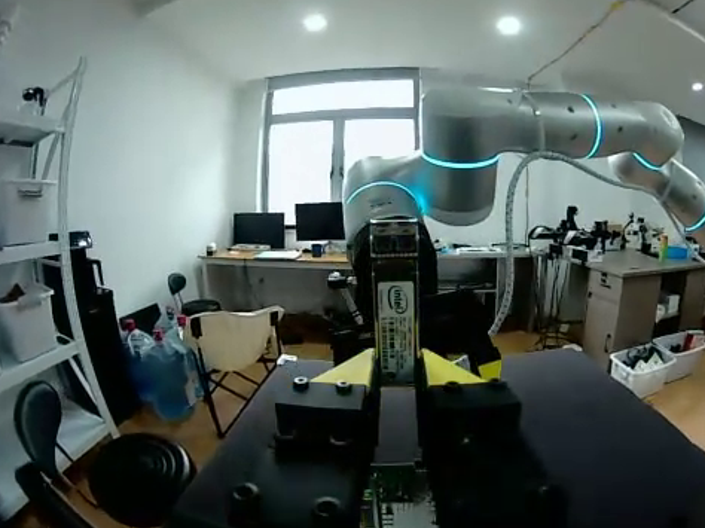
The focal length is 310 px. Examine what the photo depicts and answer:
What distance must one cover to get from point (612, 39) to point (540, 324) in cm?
259.2

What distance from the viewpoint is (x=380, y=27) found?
1.960 m

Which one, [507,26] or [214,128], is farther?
[214,128]

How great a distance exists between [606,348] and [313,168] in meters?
3.075

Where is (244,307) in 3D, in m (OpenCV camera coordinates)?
(-1.165, 0.474, 3.217)

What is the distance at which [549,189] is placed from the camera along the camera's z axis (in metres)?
2.545

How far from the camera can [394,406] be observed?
0.493 metres

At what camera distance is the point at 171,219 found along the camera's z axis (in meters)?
2.304

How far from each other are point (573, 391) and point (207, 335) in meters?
1.346

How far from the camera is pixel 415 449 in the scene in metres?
0.377

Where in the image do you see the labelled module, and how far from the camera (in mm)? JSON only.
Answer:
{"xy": [394, 272], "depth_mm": 108}

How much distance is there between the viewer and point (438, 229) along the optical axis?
286.7cm

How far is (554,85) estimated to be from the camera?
2.372 meters

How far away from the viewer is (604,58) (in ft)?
5.361

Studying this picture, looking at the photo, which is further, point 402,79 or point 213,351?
point 402,79

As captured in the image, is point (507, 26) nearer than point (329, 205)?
Yes

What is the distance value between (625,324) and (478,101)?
75.46 inches

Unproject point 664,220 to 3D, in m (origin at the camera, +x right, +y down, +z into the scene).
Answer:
(2.825, -0.315, 1.771)
